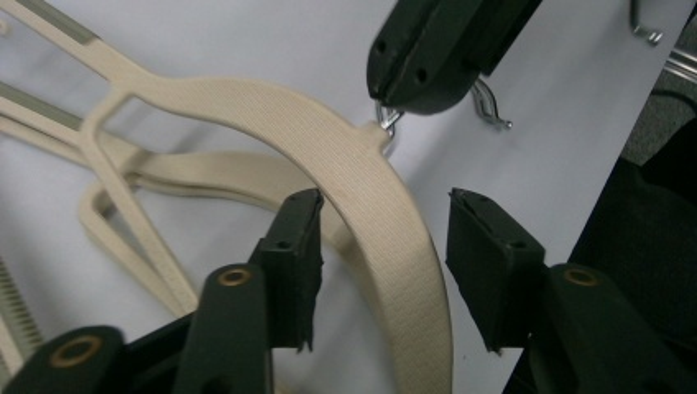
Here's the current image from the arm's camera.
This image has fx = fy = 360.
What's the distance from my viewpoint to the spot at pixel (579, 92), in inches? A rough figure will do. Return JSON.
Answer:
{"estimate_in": 6}
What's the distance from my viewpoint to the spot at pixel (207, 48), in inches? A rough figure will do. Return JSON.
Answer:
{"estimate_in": 7}
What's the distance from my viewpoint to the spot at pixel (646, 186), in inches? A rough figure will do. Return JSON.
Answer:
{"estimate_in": 10}
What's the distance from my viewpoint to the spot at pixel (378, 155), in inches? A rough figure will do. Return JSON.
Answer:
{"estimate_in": 4}
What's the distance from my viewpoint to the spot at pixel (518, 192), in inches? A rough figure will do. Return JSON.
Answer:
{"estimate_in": 6}
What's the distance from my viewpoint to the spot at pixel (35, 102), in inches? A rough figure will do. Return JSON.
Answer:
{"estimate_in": 6}
